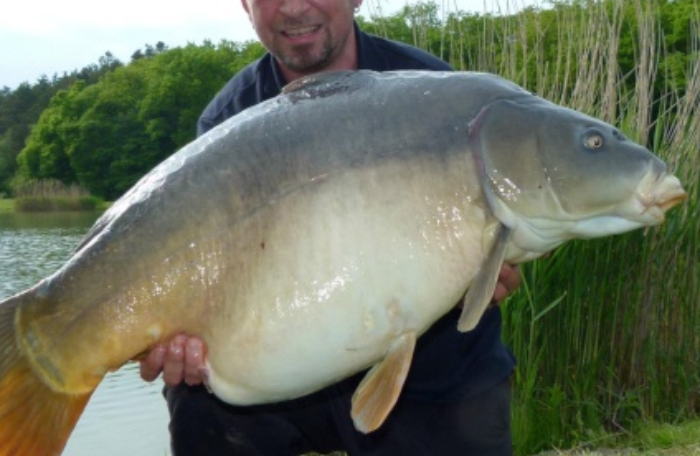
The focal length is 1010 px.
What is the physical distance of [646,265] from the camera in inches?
171

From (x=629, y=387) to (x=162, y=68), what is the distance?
138 ft

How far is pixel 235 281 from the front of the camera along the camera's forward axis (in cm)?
182

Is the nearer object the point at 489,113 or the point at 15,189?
the point at 489,113

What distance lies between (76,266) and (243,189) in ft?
1.11

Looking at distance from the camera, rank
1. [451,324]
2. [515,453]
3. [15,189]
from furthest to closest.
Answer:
[15,189], [515,453], [451,324]

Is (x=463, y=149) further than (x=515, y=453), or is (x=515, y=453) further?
(x=515, y=453)

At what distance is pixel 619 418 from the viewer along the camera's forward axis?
14.4 feet

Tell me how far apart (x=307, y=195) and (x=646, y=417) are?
3055mm

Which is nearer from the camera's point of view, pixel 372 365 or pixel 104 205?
pixel 372 365

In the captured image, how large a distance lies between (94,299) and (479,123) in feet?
2.53

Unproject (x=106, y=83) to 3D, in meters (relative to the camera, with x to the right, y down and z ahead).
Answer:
(-11.57, -6.86, 47.51)

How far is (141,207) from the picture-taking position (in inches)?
73.3

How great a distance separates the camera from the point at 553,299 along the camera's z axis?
4200 millimetres

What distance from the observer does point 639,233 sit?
4284 millimetres

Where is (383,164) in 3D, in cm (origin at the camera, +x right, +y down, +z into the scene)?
(6, -11, 181)

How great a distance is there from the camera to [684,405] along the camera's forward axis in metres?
4.56

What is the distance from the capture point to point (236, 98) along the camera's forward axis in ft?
8.60

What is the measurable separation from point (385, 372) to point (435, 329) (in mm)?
652

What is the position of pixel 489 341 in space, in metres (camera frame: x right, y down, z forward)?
(0.34, 0.28, 2.50)

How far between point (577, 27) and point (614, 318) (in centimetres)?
153

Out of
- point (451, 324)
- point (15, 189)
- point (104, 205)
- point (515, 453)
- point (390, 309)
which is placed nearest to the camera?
point (390, 309)

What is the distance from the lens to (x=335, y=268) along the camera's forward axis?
5.79 feet
